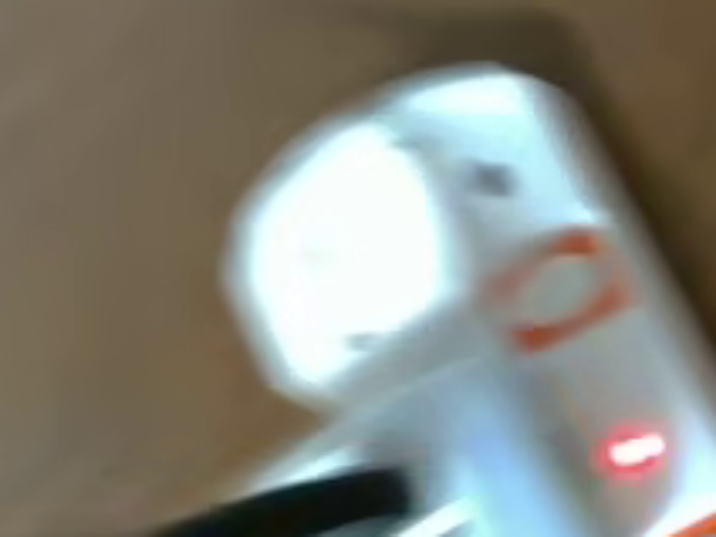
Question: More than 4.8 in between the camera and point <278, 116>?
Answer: Yes.

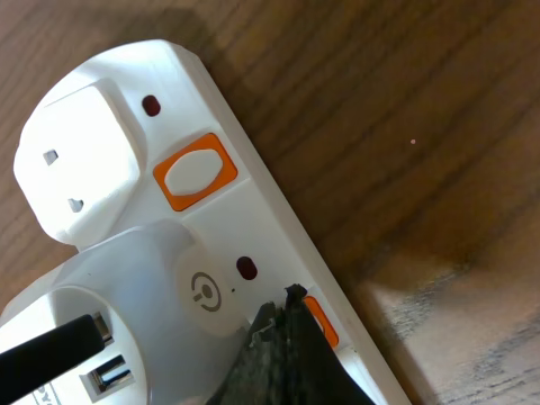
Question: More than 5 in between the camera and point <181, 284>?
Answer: No.

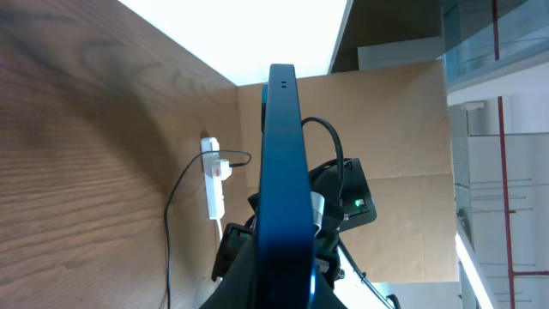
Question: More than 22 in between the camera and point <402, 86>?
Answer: Yes.

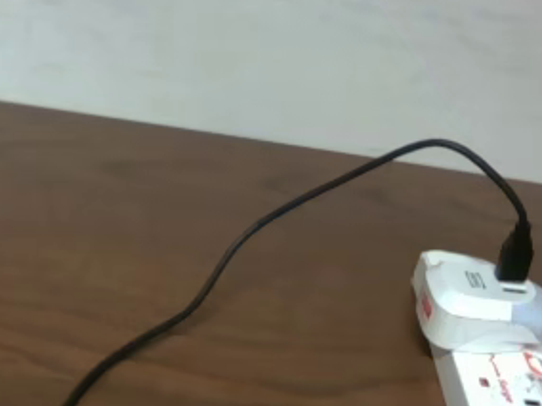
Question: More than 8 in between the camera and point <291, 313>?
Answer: Yes.

